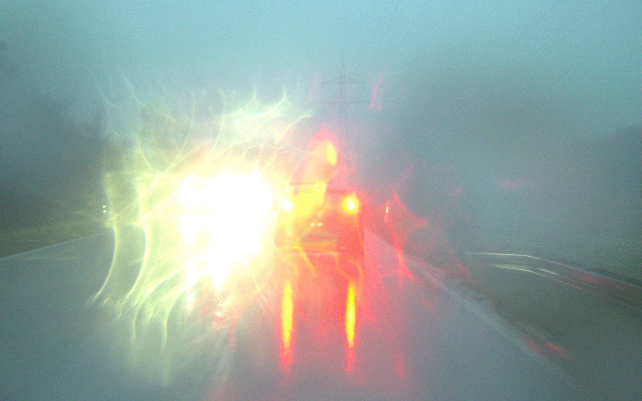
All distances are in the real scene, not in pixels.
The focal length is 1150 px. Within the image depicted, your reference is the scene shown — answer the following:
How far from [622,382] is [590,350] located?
1.50 metres

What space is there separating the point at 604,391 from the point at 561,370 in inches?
42.5

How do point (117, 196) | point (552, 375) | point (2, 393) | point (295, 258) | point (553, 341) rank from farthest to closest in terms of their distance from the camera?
point (117, 196) → point (295, 258) → point (553, 341) → point (552, 375) → point (2, 393)

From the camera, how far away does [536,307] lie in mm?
12930

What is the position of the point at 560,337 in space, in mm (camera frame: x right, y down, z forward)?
(2338, 1352, 11085)

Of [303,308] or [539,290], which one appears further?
[303,308]

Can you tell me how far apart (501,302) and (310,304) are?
6358mm

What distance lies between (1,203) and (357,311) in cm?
2067

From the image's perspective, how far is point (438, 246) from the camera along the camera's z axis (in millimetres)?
23512

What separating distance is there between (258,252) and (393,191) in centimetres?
1852

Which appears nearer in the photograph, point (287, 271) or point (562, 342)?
point (562, 342)

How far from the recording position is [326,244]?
20.0 meters

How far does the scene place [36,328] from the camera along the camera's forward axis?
11.3 metres

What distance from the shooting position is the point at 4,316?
12689mm

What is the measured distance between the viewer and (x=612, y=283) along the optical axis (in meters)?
12.5

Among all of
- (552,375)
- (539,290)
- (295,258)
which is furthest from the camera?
(295,258)

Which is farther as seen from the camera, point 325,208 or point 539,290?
point 325,208

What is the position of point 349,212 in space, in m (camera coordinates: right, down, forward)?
(0.53, 0.27, 19.99)

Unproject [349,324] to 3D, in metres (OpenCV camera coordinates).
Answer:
(0.54, 2.20, 19.86)

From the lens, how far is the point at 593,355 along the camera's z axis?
988cm

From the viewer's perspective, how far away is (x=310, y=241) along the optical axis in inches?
786

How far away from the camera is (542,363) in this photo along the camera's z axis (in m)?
9.69

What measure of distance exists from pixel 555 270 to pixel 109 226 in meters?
25.8
